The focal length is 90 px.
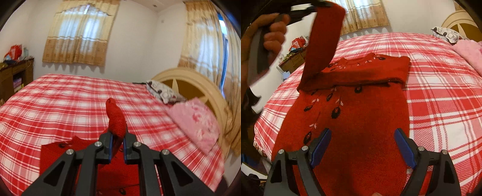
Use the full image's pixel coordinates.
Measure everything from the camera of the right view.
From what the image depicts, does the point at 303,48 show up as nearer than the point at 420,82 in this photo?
No

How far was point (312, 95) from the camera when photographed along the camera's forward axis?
0.840 feet

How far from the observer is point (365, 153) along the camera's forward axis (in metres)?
0.117

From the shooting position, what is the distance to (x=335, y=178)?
9.8 centimetres

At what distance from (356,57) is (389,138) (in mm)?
397

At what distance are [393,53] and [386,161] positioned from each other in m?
0.393

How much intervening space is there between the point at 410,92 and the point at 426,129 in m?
0.089

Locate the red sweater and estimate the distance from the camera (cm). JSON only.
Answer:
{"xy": [358, 120], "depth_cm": 15.7}

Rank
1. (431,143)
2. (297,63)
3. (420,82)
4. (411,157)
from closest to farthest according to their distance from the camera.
(411,157) < (431,143) < (420,82) < (297,63)

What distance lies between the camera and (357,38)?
0.949 m

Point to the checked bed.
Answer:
(444, 98)

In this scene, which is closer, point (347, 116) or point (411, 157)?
point (411, 157)

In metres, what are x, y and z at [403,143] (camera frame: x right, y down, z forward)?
(0.042, 0.041, 0.083)

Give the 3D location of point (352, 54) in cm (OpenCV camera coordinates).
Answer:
(-5.7, -26.7, 44.7)

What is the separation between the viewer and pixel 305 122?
188 millimetres

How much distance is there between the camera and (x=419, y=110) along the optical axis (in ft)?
0.454

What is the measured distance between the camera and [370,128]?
0.462 feet

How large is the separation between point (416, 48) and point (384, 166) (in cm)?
51.9

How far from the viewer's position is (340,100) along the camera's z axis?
0.202m
